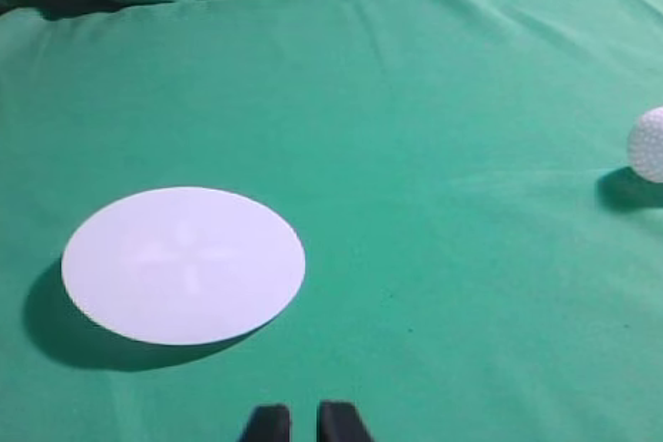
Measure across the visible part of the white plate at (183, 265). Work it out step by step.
Actual size ≈ 11.8 cm
Edges: (62, 265), (305, 265)
Size in pixels = 305 − 62 = 243 px
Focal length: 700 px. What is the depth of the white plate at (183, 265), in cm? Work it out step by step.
Depth = focal length × actual size ÷ size in pixels = 700 × 11.8 ÷ 243 = 34.0 cm
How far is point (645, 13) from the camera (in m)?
0.555
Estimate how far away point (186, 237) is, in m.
0.362
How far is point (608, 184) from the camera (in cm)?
38.1
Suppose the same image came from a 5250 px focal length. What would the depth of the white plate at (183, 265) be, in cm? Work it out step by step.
Depth = focal length × actual size ÷ size in pixels = 5250 × 11.8 ÷ 243 = 254.9 cm
